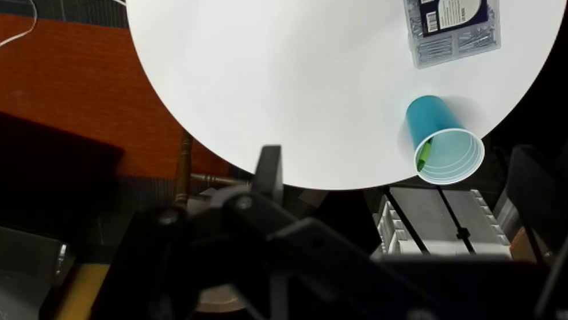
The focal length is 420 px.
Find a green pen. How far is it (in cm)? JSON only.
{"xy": [428, 145], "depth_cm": 59.8}
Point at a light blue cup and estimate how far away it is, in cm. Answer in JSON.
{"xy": [458, 149], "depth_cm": 61.1}
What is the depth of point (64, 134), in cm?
150.6
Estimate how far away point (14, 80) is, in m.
1.40
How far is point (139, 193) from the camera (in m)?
1.67
